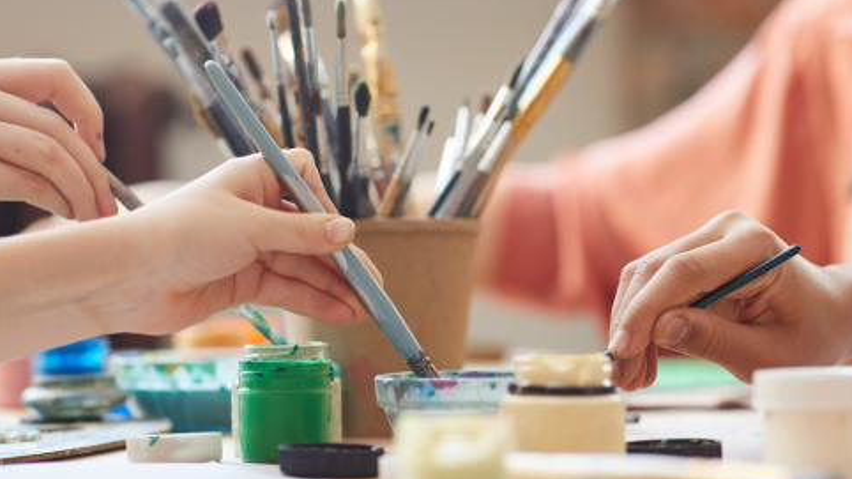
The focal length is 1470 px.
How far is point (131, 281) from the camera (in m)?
0.601
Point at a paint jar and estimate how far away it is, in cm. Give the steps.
Pixel: (564, 405)
Opposite edges: (509, 391), (623, 419)
Size in the image = sqrt((623 - 509)^2 + (419 - 391)^2) = 117 px
Real size ≈ 4.5 cm
Depth = focal length * real size / size in the image = 1470 * 4.5 / 117 = 56.5 cm
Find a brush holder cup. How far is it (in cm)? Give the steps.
Pixel: (419, 301)
Opposite edges: (345, 433), (451, 220)
Size in the image = sqrt((451 - 345)^2 + (433 - 220)^2) = 238 px
Real size ≈ 12.0 cm
Depth = focal length * real size / size in the image = 1470 * 12.0 / 238 = 74.1 cm
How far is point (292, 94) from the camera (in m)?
0.752
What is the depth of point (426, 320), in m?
0.741
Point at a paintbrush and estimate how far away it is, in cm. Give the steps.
Pixel: (340, 257)
Opposite edges: (209, 66), (432, 377)
Size in the image = sqrt((432 - 209)^2 + (377 - 66)^2) = 383 px
Real size ≈ 17.3 cm
Depth = focal length * real size / size in the image = 1470 * 17.3 / 383 = 66.4 cm
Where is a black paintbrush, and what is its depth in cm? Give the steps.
Pixel: (737, 281)
Opposite edges: (608, 356), (798, 248)
Size in the image = sqrt((798 - 608)^2 + (356 - 248)^2) = 219 px
Real size ≈ 10.0 cm
Depth = focal length * real size / size in the image = 1470 * 10.0 / 219 = 67.1 cm
